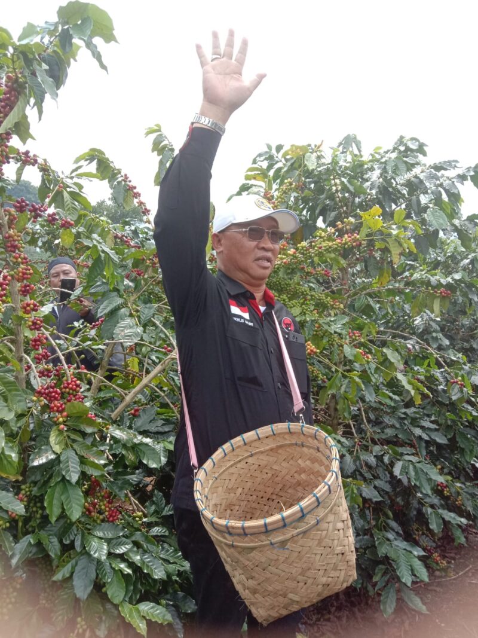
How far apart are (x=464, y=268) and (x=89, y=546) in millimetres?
3798

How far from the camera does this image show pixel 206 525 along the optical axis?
3.80ft

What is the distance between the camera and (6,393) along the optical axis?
4.78 ft

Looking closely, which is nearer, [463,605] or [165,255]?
[165,255]

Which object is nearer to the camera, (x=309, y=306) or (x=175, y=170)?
(x=175, y=170)

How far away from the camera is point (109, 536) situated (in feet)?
5.08

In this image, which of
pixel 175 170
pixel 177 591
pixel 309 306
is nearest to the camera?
pixel 175 170

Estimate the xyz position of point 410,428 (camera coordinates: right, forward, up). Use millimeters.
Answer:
(1075, 3068, -687)

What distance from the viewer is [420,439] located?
10.3 feet

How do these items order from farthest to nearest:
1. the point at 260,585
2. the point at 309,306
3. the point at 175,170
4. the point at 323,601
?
the point at 323,601, the point at 309,306, the point at 175,170, the point at 260,585

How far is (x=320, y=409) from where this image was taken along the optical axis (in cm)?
325

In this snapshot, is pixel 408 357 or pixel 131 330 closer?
pixel 131 330

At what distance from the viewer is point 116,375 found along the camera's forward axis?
2473mm

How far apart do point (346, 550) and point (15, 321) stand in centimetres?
120

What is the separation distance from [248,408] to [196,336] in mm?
275

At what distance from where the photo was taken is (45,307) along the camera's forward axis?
1.96 metres

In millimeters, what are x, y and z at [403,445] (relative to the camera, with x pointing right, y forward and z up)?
(1099, 3271, -848)

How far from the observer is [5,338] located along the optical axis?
5.32ft

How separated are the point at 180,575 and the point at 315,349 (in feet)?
3.71

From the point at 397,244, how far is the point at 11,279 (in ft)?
5.76

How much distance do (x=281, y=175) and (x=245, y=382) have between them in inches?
74.3

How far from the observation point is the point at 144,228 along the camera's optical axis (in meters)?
2.87

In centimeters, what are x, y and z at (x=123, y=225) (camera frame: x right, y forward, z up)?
(-71, 301, 57)
